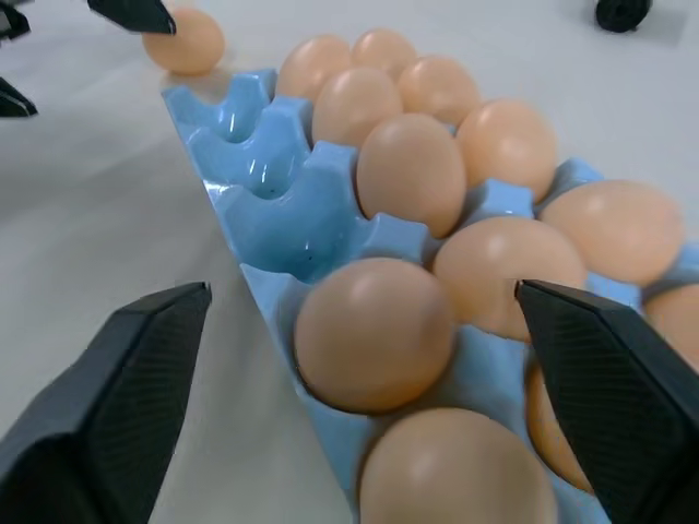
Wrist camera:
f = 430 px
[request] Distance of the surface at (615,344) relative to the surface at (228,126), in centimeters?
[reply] 18.8 cm
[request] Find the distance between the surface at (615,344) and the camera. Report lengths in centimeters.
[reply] 6.6 cm
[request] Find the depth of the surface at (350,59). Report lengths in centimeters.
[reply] 20.6 cm
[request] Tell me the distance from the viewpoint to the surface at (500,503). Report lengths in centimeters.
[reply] 8.0 cm
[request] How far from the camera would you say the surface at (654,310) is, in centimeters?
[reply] 12.7 cm
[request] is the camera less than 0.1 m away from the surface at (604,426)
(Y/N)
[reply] Y
